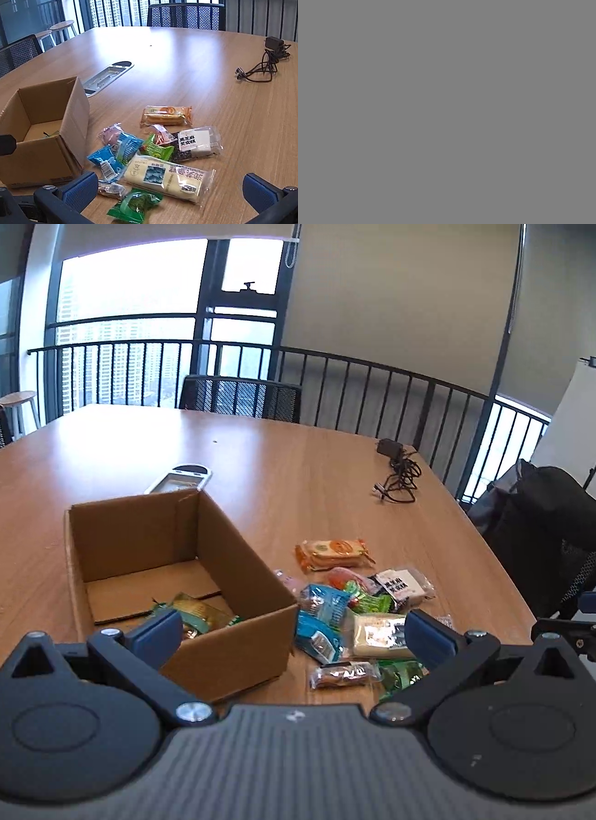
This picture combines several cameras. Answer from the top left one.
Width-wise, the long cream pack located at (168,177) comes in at 47 millimetres.
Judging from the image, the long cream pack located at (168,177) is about 128 millimetres long.
